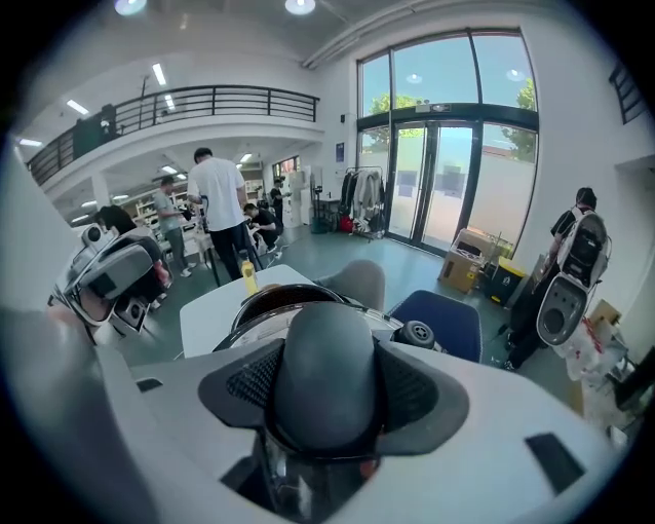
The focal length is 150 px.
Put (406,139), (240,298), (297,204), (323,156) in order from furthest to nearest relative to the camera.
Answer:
(297,204), (323,156), (406,139), (240,298)

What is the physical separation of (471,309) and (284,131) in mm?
5632

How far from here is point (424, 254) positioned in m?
3.330

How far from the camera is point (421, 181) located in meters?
3.049

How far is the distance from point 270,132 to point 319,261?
13.181ft

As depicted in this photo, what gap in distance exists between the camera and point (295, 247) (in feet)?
12.425

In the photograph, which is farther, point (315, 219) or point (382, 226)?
point (315, 219)

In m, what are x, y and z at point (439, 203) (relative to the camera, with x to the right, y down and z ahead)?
(2.485, -1.306, 2.894)

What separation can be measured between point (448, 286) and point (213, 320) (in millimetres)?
3048

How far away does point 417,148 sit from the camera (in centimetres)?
282.5

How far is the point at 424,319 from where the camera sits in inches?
22.20

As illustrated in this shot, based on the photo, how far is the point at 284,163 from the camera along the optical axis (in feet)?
21.640

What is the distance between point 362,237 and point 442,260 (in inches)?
84.56

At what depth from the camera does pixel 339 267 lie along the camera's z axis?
2881 millimetres

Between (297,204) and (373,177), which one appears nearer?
(373,177)

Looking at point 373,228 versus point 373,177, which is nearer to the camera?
point 373,177

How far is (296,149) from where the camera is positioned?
236.15 inches

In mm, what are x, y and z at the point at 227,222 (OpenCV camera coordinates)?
(-1122, -448, 1552)

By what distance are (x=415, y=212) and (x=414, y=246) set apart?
86.4 cm

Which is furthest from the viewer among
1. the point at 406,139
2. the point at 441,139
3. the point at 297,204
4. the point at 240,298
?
the point at 297,204

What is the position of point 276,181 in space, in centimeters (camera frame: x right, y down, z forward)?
(-178.5, -283.6, 499.6)

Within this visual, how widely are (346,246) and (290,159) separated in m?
5.605

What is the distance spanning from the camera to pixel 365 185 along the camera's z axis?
11.547ft
